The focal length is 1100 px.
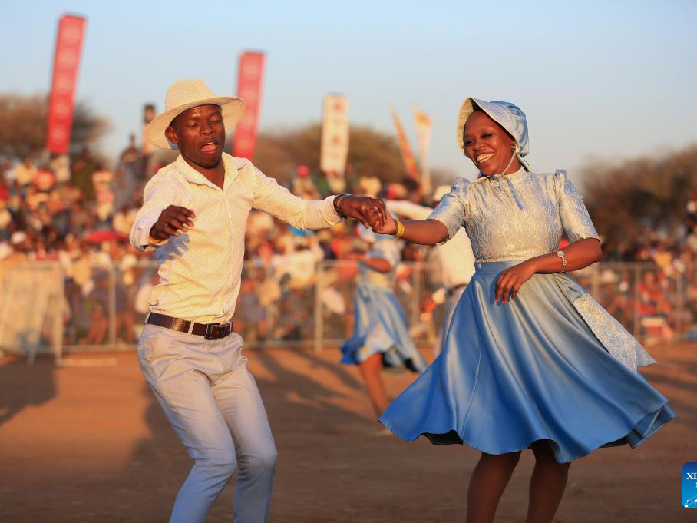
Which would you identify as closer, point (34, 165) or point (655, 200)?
point (34, 165)

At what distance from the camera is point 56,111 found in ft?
89.8

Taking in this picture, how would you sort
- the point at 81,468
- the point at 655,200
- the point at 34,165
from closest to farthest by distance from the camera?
the point at 81,468
the point at 34,165
the point at 655,200

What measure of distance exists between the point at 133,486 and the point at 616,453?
4.13 metres

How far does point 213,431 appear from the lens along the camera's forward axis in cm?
500

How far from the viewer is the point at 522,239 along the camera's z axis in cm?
534

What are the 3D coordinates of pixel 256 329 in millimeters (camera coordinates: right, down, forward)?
(-1600, 1178, 19190)

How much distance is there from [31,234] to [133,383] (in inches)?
247

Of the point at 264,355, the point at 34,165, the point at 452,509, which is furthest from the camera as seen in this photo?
the point at 34,165

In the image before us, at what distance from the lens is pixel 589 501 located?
7.28 metres

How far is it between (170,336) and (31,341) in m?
12.8

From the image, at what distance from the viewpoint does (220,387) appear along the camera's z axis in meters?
5.27

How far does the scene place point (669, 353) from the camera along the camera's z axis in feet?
63.5

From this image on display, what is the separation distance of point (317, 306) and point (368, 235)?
803 centimetres

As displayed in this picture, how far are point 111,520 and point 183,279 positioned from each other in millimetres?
2280

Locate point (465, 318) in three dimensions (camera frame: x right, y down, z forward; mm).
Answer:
(569, 276, 5347)

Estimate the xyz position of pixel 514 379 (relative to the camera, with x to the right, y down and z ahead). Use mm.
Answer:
(768, 543, 5081)

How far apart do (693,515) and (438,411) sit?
8.35ft

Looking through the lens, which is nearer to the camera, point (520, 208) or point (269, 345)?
point (520, 208)

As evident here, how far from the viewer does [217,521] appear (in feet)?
22.3

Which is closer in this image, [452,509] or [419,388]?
[419,388]

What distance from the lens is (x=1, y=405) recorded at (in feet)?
41.0

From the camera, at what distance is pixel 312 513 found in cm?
700
